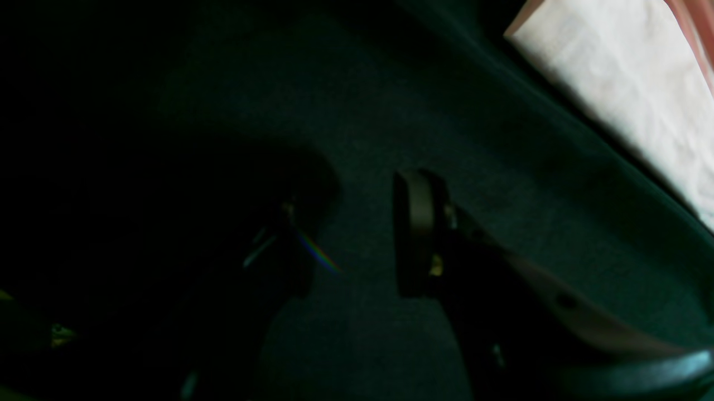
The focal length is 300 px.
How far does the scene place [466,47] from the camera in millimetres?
145

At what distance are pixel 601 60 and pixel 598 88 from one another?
1.4cm

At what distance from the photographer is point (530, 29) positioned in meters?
0.144

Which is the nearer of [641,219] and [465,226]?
[465,226]

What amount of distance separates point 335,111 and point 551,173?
0.113 meters

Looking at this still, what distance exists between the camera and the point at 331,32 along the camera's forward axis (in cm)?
13.7

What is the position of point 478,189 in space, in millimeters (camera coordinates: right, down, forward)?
(57, -7, 150)

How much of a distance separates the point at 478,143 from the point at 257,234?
11.4 centimetres

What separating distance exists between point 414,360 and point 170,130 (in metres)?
0.148

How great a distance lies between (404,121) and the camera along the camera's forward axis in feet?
0.468

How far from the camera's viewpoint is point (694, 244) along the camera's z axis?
167 mm

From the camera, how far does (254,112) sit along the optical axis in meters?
0.131

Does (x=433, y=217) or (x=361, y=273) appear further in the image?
(x=361, y=273)

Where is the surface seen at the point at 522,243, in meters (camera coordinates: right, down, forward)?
(0.082, 0.020, 0.155)

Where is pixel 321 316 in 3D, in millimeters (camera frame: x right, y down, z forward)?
(-18, 50, 135)

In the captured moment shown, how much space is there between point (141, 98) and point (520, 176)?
17.5cm

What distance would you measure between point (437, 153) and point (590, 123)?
84 millimetres

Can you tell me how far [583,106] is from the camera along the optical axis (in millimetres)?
152

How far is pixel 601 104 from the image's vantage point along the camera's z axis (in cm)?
15.3

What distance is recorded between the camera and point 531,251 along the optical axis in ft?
0.512

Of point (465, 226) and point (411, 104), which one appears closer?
point (465, 226)
